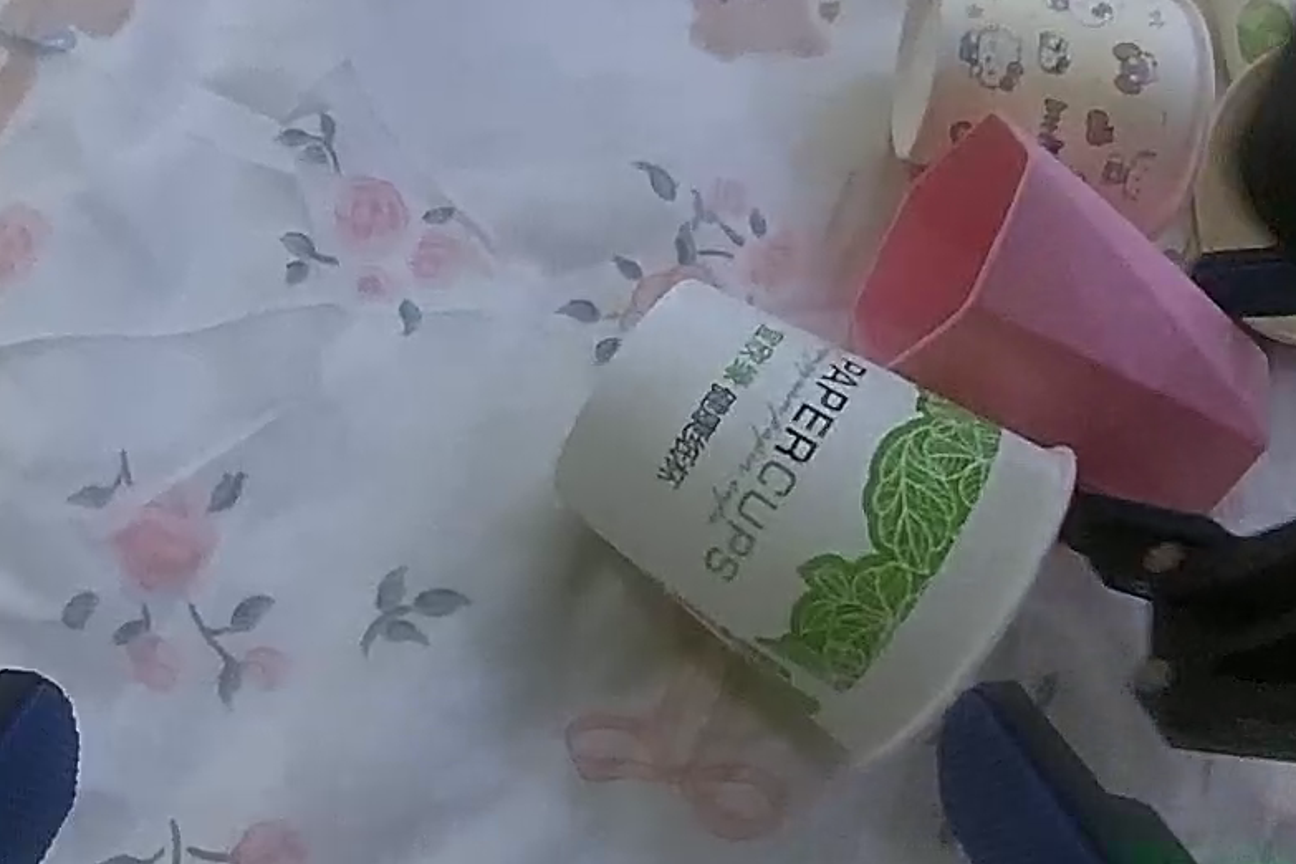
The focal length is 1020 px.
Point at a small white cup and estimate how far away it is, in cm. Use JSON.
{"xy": [843, 522], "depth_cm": 15.8}
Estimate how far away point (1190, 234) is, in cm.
25.4
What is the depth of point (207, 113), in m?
0.225
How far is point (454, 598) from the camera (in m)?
0.204
